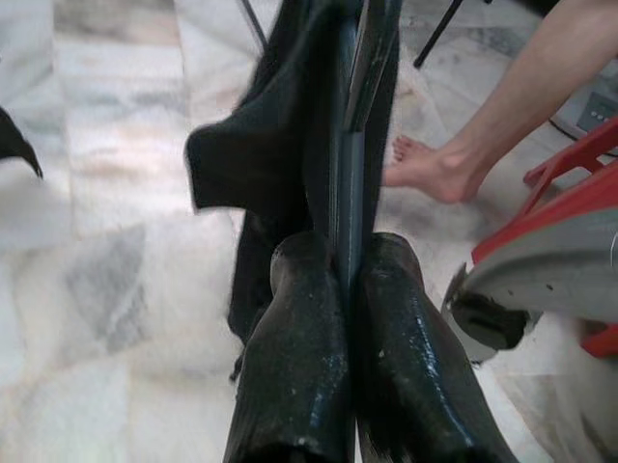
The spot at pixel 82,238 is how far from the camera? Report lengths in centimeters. 78.2 cm.
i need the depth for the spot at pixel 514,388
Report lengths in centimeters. It's about 80.2 cm away.
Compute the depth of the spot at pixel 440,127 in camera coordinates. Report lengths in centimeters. About 101.2 cm from the camera.
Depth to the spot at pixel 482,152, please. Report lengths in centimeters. Maybe 70.0 cm.
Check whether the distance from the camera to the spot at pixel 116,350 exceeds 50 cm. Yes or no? yes
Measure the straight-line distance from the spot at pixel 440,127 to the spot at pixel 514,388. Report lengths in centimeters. That's roughly 64.4 cm.
